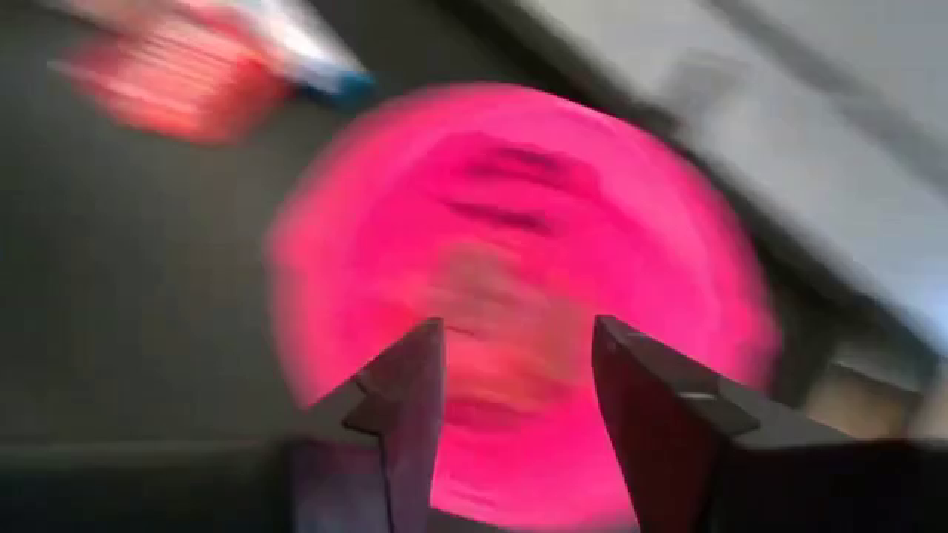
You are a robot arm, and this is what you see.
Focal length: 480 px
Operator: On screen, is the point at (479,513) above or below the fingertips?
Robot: below
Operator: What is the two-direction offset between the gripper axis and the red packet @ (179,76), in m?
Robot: left by 0.177 meters; up by 0.060 meters
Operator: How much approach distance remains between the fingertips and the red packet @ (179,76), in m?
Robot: approximately 0.197 meters
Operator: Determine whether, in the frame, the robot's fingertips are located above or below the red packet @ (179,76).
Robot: below
